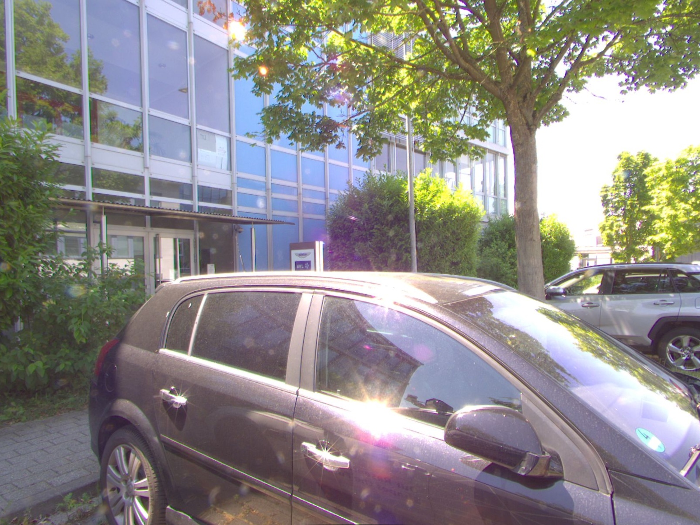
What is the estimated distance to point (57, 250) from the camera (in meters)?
4.74

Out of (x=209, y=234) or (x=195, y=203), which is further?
(x=209, y=234)

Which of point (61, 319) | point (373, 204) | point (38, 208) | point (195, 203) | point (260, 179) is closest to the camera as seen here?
point (38, 208)

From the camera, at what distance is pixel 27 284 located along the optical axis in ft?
14.0

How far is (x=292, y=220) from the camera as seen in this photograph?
43.4 ft

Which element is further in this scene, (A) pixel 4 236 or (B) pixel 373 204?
(B) pixel 373 204

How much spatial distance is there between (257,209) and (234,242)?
3.93ft

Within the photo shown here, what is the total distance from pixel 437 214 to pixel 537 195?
18.7 ft

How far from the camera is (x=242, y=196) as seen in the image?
11863 millimetres

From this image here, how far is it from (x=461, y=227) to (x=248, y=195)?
5.97m

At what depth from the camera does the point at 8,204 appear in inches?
195

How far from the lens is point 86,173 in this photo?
8.69 meters

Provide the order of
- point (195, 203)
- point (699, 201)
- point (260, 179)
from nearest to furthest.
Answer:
point (195, 203) < point (260, 179) < point (699, 201)

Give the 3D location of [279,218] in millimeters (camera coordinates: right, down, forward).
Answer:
(-2088, -1242, 12830)

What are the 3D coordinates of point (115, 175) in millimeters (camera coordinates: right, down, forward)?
(-5222, -1857, 9690)

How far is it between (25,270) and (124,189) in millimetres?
7180

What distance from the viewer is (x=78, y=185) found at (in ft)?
28.1

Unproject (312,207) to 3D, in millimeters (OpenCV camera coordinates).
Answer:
(-1203, -1688, 13820)

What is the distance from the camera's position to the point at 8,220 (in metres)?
4.46

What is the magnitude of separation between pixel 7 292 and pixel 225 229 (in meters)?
7.76

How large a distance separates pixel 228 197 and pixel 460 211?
628 centimetres

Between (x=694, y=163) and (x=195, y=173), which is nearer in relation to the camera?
(x=195, y=173)

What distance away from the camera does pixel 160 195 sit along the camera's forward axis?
463 inches
